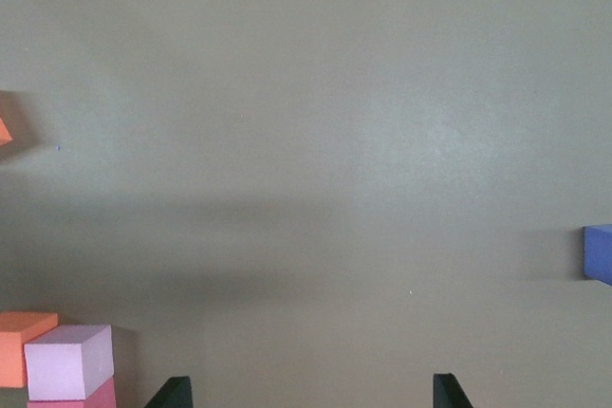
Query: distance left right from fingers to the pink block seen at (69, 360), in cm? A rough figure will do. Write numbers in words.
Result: Twenty-seven centimetres to the left
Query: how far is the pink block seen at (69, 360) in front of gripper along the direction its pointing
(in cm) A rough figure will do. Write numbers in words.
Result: Twenty-six centimetres
